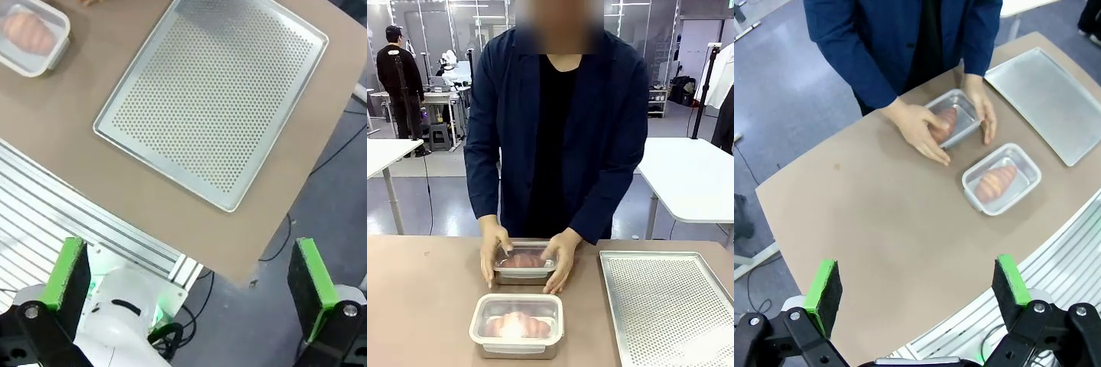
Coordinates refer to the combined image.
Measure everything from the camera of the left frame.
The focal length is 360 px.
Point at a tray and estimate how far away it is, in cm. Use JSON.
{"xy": [212, 84], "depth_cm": 66.9}
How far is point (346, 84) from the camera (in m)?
0.686
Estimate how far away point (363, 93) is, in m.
1.556
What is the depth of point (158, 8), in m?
0.670
